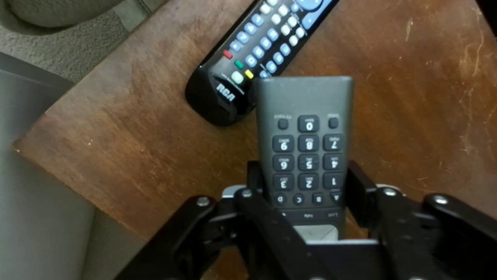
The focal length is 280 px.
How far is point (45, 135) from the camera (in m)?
0.180
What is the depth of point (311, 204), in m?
0.152
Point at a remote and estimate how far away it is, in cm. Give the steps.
Pixel: (256, 49)
Endpoints: (231, 27), (284, 69)
Apparent span = √((284 − 231)² + (69 − 27)²) = 68 px
Actual span ≈ 4.8 cm
Distance from the camera = focal length × actual span / apparent span = 280 × 4.8 / 68 = 19.8 cm
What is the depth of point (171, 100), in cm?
20.4
